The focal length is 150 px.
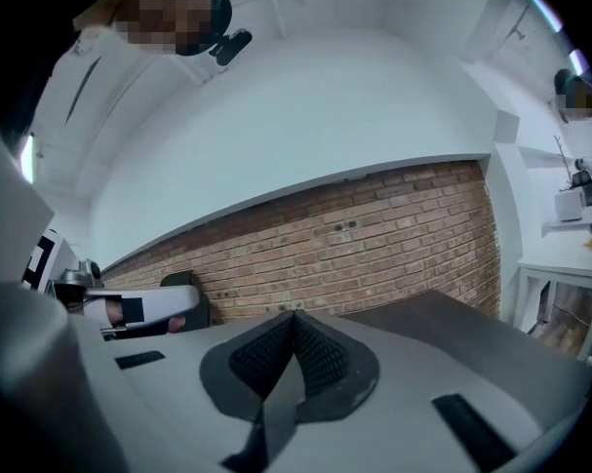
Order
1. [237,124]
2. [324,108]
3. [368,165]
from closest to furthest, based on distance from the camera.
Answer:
[368,165]
[324,108]
[237,124]

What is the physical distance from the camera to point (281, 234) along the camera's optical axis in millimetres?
741

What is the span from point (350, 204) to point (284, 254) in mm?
408

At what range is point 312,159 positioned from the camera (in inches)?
23.35

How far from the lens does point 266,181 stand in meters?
0.63

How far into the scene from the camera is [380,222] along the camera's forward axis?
647mm

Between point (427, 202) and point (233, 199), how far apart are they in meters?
0.97

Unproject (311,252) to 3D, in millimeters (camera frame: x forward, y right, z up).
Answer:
(707, 76, -76)

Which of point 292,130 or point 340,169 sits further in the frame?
point 292,130

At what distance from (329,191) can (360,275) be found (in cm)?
43.3

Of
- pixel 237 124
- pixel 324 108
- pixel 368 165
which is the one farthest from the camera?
pixel 237 124

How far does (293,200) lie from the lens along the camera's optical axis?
2.414 ft

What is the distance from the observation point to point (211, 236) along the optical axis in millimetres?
829

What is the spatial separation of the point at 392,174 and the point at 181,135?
1391mm

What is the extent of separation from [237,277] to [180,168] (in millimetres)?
788

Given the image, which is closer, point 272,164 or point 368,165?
point 368,165

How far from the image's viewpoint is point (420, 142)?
1.622 ft

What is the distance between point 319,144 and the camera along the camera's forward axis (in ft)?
1.94

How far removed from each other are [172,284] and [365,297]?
1.10m

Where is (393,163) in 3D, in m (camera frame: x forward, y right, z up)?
(0.543, 0.429, 0.323)

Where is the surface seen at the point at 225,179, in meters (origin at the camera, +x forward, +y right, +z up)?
(0.676, -0.353, 0.286)

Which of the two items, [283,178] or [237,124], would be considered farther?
[237,124]

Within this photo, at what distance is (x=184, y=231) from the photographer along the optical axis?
2.885 feet
